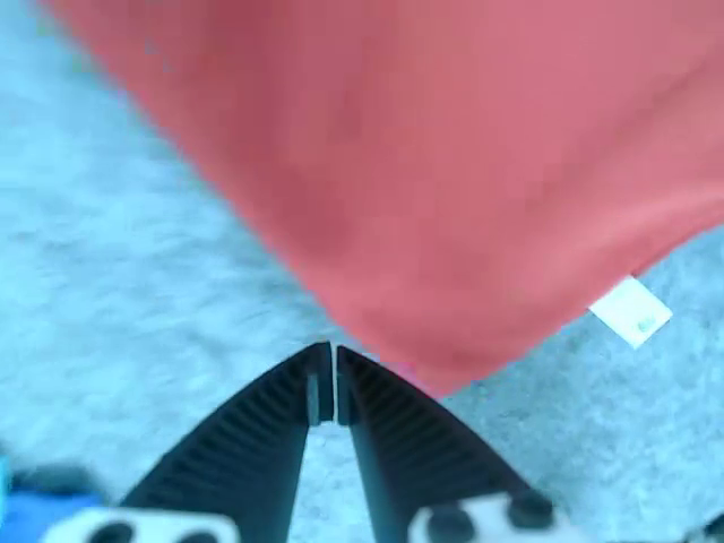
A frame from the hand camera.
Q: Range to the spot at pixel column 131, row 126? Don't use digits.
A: fourteen centimetres
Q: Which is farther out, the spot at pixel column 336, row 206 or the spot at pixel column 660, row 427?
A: the spot at pixel column 660, row 427
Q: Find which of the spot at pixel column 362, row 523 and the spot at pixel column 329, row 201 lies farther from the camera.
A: the spot at pixel column 362, row 523
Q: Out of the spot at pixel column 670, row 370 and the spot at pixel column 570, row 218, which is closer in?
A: the spot at pixel column 570, row 218
